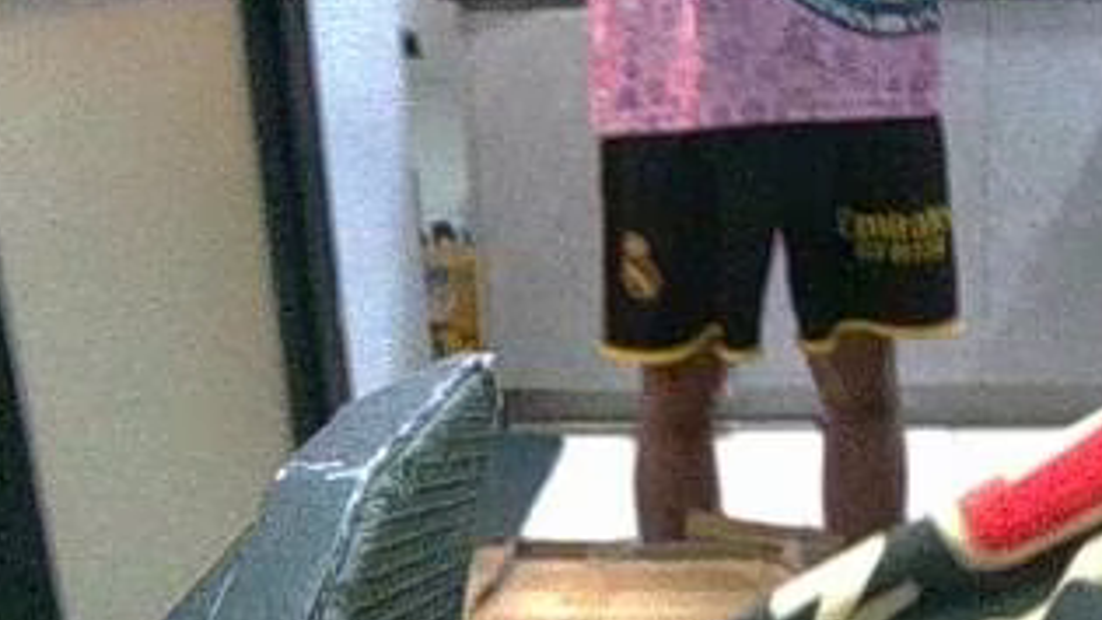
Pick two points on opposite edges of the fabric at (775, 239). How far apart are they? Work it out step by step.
Real size: about 33.0 cm
Endpoints: (606, 253), (948, 226)
Size in the image = sqrt((948 - 606)^2 + (253 - 226)^2) = 343 px
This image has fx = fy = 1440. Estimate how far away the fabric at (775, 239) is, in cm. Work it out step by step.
Depth = focal length * real size / size in the image = 1440 * 33.0 / 343 = 138.5 cm
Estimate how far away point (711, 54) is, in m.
1.271
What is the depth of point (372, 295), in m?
1.171
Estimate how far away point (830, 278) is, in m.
1.384
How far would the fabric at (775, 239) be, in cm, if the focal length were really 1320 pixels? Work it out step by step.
Depth = focal length * real size / size in the image = 1320 * 33.0 / 343 = 127.0 cm
